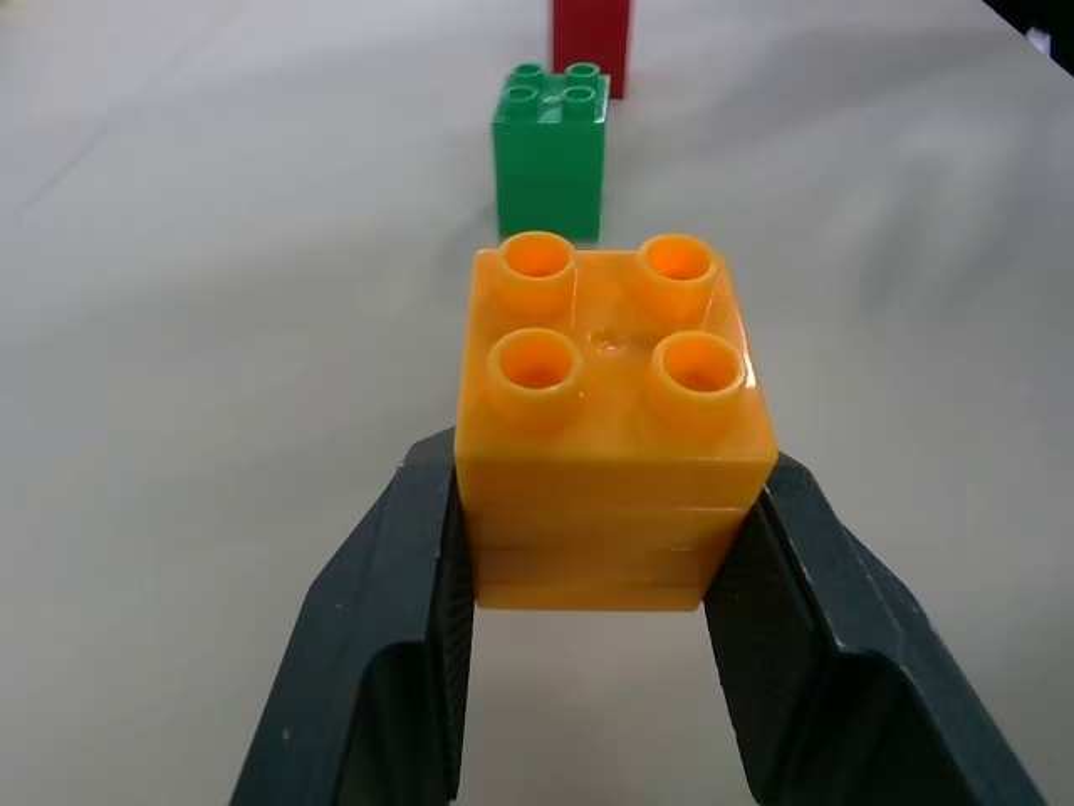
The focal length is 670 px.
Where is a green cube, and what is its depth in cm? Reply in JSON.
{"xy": [549, 116], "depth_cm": 19.5}
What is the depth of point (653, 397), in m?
0.071
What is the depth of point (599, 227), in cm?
21.5
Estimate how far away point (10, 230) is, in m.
0.238
